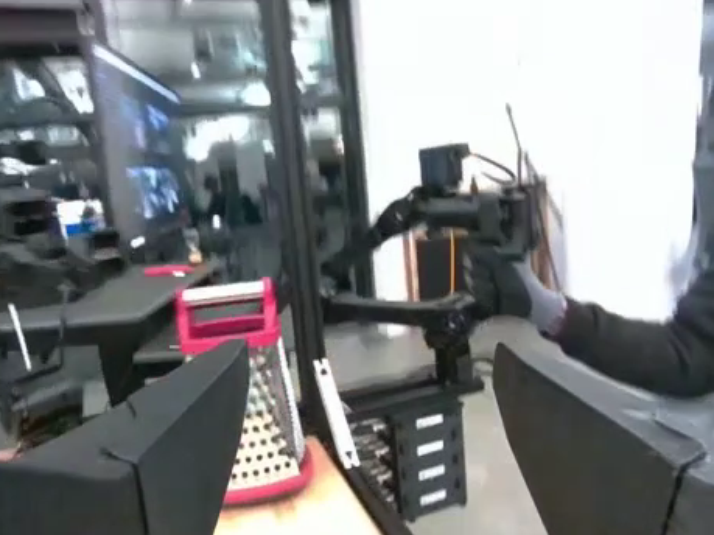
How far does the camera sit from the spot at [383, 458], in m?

0.783 metres

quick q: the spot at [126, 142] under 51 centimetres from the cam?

no

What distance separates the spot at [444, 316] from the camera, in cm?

81.9 centimetres

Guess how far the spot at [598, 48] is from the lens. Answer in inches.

133.4 inches

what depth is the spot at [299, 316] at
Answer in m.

0.704 metres

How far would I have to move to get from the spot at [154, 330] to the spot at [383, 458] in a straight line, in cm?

56.5 centimetres

